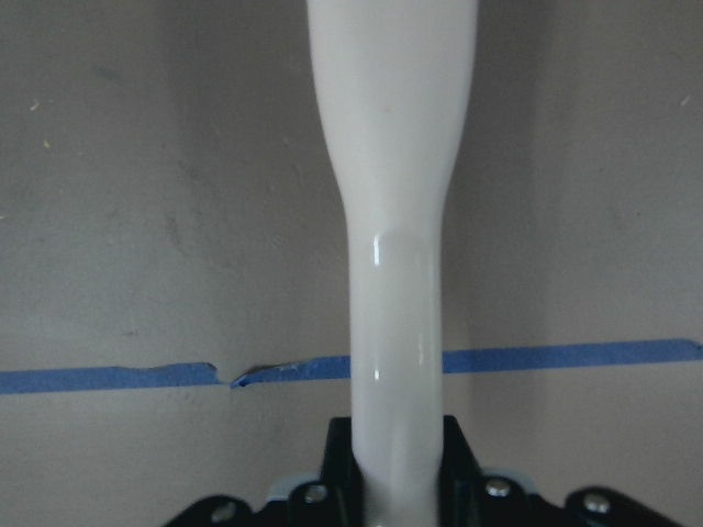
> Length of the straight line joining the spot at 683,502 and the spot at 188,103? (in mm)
260 mm
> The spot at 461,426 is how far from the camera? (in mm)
209 mm
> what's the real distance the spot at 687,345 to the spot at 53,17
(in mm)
261 mm
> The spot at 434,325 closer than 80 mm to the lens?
No
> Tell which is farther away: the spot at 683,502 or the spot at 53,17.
The spot at 683,502
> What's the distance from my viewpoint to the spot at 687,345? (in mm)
201 mm
